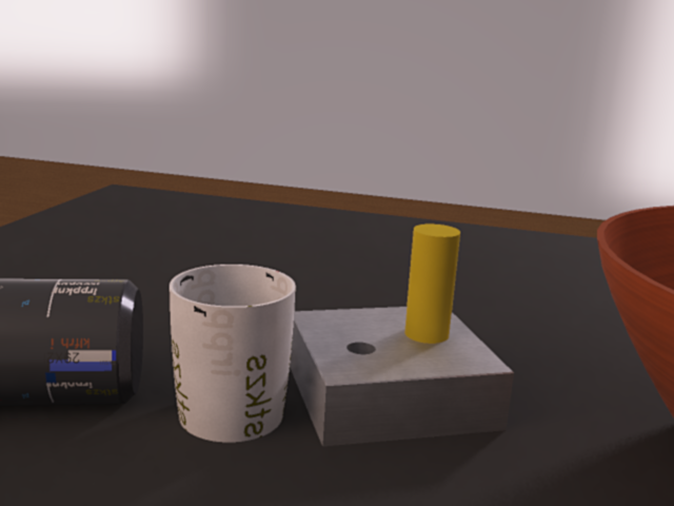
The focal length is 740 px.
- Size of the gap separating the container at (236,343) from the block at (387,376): 0.9 cm
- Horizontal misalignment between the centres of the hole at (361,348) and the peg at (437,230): 3.6 cm
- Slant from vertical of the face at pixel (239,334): 1°
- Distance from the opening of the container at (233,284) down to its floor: 5.6 cm
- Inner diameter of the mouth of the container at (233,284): 4.8 cm
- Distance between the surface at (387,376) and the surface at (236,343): 6.3 cm
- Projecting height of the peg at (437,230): 5.0 cm
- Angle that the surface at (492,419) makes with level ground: 90°
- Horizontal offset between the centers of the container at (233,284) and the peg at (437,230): 9.2 cm
